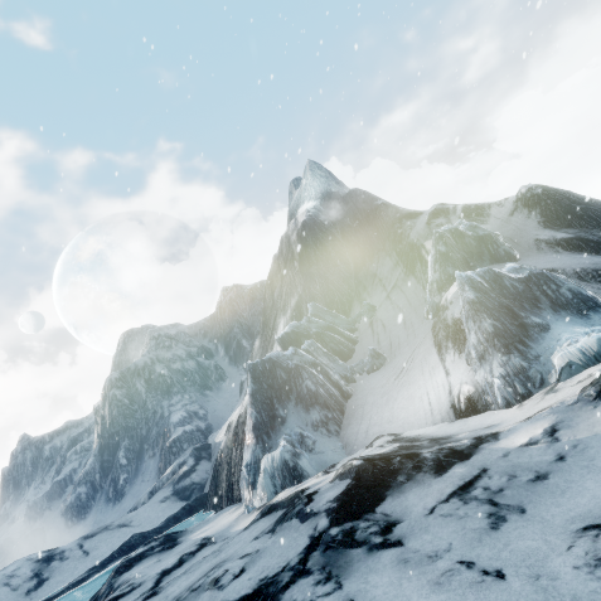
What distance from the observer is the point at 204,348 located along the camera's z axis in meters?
77.9

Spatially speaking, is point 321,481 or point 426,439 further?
point 426,439

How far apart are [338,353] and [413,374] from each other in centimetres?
1017

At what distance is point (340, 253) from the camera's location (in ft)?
147

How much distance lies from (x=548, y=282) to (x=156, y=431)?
57080mm

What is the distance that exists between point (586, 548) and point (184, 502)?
130ft

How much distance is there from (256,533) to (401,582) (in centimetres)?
762

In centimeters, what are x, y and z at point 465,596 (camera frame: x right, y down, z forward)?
(233, 420, 608)

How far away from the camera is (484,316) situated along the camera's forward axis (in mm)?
19261

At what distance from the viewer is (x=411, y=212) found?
140 feet

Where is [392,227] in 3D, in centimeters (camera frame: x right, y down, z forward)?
(961, -779, 4271)

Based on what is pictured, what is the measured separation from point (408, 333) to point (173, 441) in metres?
37.3

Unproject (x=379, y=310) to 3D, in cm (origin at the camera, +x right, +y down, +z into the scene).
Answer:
(677, 80, 3527)

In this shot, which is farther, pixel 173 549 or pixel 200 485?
pixel 200 485

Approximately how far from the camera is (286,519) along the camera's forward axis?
472 inches

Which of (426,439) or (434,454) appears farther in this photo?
(426,439)

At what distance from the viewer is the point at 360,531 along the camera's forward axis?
947 centimetres

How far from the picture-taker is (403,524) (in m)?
9.12

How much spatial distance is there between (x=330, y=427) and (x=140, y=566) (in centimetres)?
1139

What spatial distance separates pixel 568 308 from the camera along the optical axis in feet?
59.6

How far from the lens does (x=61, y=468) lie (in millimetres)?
75527

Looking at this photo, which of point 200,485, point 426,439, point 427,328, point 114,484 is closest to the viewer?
point 426,439

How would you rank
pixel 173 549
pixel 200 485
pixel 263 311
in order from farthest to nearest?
1. pixel 263 311
2. pixel 200 485
3. pixel 173 549
